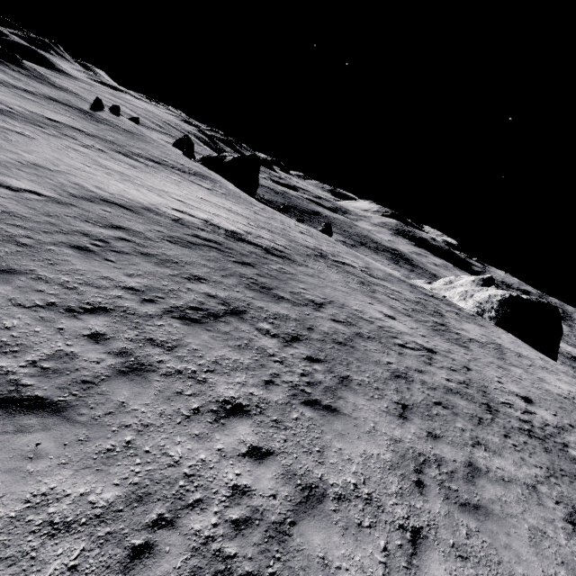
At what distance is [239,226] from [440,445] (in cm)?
1730

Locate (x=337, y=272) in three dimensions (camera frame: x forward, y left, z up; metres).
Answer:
(21.62, -3.75, 1.18)

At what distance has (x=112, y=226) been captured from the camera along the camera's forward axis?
11375mm

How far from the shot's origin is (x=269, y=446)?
5688 millimetres

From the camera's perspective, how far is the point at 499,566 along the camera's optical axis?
221 inches

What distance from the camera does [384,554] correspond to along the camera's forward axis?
190 inches

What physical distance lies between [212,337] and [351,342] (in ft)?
19.9

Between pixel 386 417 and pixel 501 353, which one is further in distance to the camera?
pixel 501 353

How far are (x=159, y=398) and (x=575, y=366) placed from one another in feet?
346

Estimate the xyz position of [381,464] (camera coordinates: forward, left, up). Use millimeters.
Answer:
(6578, -2128, -4039)

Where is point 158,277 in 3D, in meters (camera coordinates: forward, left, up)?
(9.49, 4.26, 0.34)

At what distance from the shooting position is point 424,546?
5.28m

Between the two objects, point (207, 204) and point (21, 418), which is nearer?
point (21, 418)

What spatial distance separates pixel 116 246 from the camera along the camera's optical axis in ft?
33.1

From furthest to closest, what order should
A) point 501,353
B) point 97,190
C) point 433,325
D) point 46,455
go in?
point 501,353, point 433,325, point 97,190, point 46,455

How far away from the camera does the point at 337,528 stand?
487 cm

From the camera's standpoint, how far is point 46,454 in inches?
157

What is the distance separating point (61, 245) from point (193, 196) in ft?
50.1

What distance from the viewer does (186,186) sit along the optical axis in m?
24.9

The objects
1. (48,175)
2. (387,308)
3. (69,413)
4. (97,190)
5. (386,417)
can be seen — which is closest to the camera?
(69,413)

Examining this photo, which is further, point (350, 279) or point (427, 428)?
point (350, 279)

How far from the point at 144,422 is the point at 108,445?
0.63 meters

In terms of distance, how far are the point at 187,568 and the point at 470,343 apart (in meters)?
21.5
